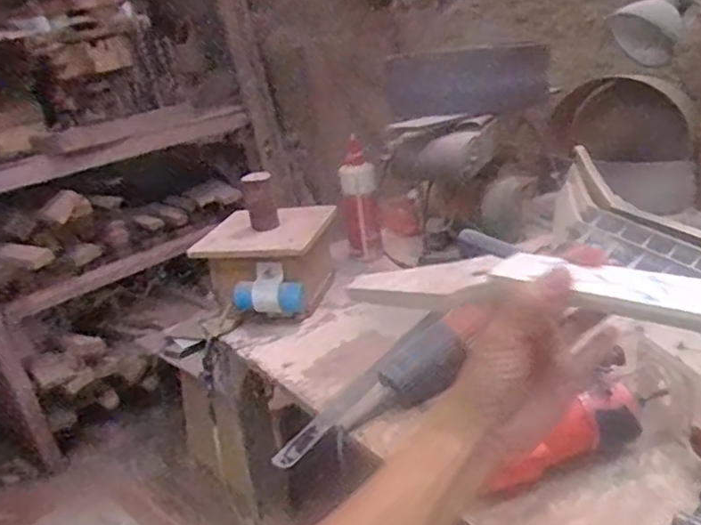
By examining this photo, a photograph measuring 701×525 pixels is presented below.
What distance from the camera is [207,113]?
1.989m

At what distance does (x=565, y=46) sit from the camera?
1385mm

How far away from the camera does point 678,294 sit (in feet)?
1.118

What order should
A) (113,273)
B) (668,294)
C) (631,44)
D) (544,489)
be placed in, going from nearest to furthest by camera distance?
1. (668,294)
2. (544,489)
3. (631,44)
4. (113,273)

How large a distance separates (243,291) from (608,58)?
0.953 meters

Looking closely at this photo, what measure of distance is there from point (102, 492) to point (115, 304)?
0.538 meters

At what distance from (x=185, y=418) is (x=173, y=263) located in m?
0.515

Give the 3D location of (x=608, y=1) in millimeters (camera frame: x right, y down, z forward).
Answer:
(538, -545, 1271)

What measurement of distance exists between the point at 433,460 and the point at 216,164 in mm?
1796

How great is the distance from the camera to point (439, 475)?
383 mm

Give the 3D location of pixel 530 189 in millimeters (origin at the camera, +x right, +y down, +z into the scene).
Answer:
(412, -166, 1416)

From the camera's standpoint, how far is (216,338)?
3.348ft

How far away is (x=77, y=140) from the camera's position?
1.800 metres

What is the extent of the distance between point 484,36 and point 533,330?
1.371 metres

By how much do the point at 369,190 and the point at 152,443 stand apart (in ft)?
3.773

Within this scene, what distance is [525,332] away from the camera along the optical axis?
0.381m

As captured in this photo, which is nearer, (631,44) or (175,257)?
(631,44)

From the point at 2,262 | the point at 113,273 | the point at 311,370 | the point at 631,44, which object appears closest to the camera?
the point at 311,370

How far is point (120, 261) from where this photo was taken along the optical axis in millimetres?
1967

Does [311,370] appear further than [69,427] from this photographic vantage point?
No

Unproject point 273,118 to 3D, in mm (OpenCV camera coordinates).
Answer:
(-246, -469, 2089)

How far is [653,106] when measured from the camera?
125.7 centimetres

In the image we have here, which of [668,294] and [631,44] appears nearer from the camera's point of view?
[668,294]
